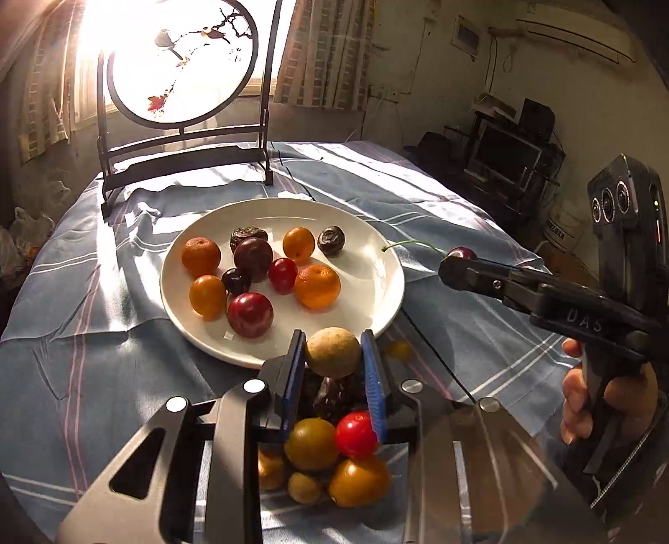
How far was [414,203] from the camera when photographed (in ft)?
1.662

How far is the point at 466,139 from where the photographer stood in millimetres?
1350

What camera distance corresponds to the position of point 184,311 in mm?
202

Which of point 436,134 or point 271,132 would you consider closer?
point 271,132

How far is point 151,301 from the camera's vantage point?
209 millimetres

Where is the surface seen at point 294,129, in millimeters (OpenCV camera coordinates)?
(-176, -669, 1046)

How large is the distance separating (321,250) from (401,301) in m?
0.122

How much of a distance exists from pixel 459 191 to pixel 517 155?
1.879 feet

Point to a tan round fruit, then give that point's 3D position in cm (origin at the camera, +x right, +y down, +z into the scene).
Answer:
[333, 352], at (0.1, 3.4, 10.9)

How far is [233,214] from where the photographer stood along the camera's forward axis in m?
0.320

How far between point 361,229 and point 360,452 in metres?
0.266

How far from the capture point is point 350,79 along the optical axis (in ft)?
2.930

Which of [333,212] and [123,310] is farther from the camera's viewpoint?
[333,212]

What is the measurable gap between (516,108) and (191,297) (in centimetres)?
188.0

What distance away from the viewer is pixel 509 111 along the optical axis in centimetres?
103.8

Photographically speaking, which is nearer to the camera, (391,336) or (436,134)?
(391,336)

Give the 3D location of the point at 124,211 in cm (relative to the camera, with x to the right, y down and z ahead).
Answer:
(-37.0, -11.3, 33.8)

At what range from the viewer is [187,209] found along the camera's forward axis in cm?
37.4
